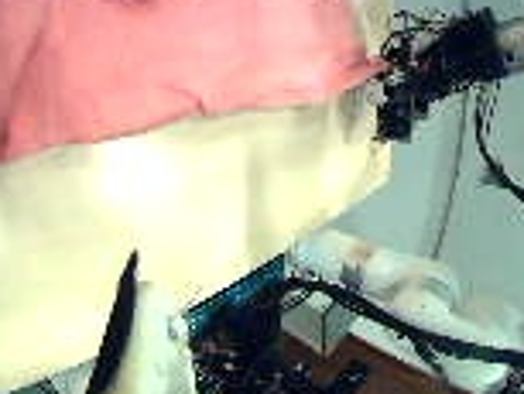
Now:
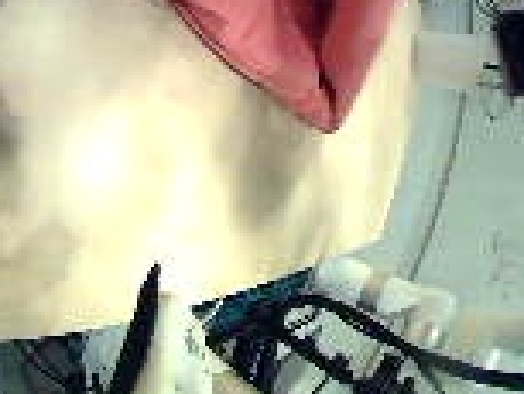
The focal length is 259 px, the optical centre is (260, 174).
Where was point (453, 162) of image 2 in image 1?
hidden
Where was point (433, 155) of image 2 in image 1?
hidden
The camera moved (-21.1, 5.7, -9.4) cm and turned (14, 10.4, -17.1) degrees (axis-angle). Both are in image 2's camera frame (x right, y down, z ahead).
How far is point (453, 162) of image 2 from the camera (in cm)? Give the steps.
Match in image 1: hidden, so can't triangulate
Depth: about 106.1 cm
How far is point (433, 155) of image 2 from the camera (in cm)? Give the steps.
Match in image 1: hidden, so can't triangulate
Depth: about 112.0 cm
